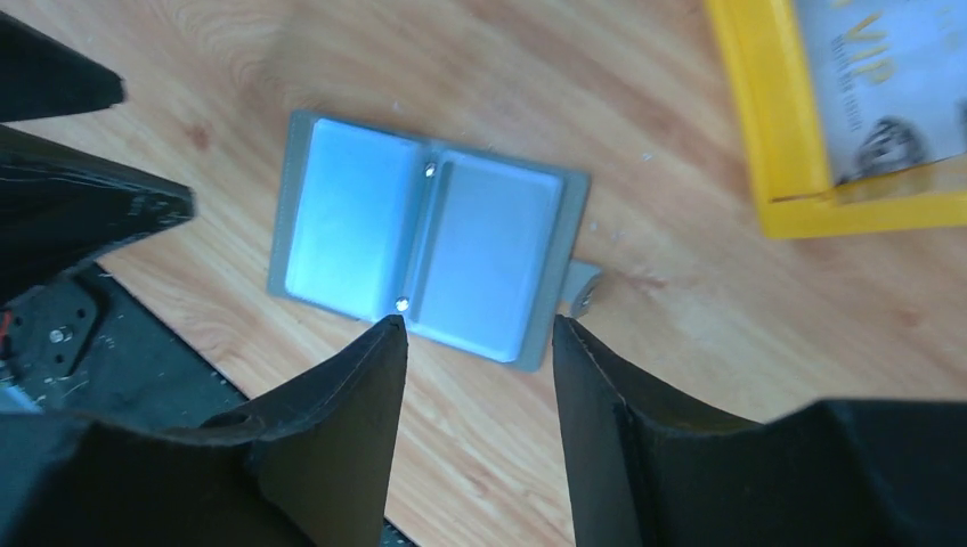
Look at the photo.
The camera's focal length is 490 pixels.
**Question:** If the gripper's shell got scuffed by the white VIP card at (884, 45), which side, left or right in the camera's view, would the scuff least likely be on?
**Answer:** left

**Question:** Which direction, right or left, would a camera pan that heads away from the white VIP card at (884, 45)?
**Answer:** left

